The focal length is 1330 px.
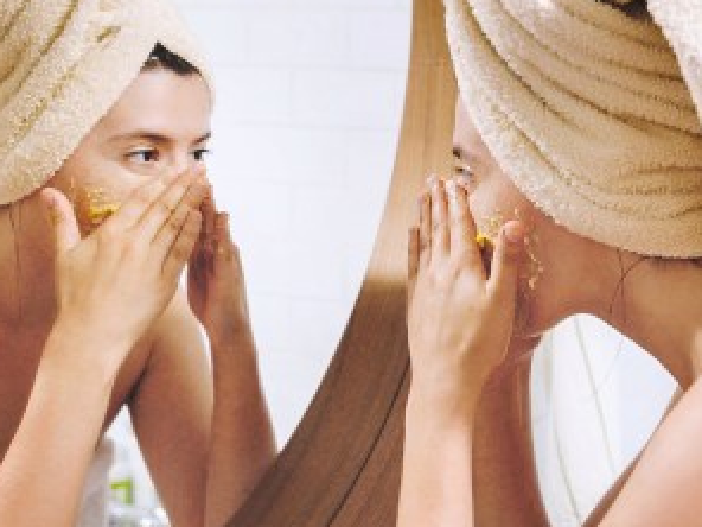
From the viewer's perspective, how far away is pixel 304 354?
113 centimetres

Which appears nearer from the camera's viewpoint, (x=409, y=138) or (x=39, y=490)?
(x=39, y=490)

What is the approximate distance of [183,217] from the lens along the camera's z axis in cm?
91

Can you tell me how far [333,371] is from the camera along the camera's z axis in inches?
45.9

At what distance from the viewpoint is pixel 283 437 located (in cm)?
109

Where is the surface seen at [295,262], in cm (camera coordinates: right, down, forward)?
(-5, 0, 109)

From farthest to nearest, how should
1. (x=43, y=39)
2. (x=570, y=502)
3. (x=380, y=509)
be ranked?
(x=570, y=502) > (x=380, y=509) > (x=43, y=39)

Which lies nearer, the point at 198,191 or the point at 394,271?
the point at 198,191

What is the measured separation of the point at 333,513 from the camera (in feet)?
3.66

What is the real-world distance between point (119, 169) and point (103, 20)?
9cm

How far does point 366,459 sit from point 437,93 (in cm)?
34

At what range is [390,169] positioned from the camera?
122 cm

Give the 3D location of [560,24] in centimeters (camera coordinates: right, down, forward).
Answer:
(13, -14, 80)

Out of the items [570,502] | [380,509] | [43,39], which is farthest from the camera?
[570,502]

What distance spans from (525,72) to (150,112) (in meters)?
0.24

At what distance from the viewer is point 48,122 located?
2.47ft

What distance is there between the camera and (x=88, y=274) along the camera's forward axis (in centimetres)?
82

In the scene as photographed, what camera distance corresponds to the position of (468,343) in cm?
92

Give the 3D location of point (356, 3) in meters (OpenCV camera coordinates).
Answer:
(0.01, -0.22, 1.16)

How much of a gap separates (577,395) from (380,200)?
0.36 meters

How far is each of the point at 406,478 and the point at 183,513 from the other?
169 millimetres

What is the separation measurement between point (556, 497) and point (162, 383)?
0.65 meters

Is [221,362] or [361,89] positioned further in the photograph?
[361,89]
